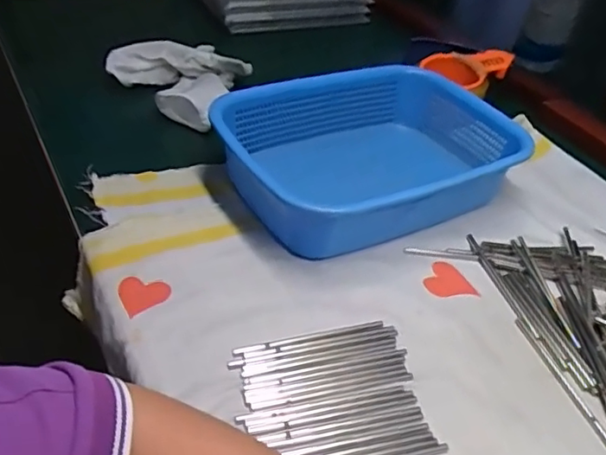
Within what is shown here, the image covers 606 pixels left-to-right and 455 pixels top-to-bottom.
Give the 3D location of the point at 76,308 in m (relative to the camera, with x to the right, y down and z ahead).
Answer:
(-0.198, 0.071, 0.509)

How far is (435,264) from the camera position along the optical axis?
1.713 feet

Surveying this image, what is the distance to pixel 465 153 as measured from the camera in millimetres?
681

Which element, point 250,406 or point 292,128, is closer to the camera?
point 250,406

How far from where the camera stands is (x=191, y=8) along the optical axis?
95.0 centimetres

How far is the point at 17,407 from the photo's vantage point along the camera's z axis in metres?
0.260

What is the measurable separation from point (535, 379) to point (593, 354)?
5.7cm

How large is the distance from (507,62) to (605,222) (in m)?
0.261

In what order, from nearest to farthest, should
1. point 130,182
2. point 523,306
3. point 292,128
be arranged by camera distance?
point 523,306 → point 130,182 → point 292,128

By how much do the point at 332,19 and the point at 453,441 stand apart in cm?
71.9

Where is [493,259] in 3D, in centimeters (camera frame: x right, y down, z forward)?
(17.3, 2.9, 52.8)

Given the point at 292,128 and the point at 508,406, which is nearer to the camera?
the point at 508,406

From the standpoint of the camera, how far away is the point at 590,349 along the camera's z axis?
1.509 feet

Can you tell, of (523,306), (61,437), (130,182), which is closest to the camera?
(61,437)

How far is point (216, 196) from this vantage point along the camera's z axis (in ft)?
1.811

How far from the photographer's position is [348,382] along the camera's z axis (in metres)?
0.410

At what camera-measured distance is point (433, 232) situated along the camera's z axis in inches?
21.64

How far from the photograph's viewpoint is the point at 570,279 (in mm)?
519

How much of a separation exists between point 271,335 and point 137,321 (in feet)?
0.332

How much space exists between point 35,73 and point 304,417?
61.0cm

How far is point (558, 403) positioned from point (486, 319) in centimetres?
8.4

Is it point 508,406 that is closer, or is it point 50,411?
point 50,411

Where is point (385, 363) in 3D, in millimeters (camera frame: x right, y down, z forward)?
(60, 100, 425)
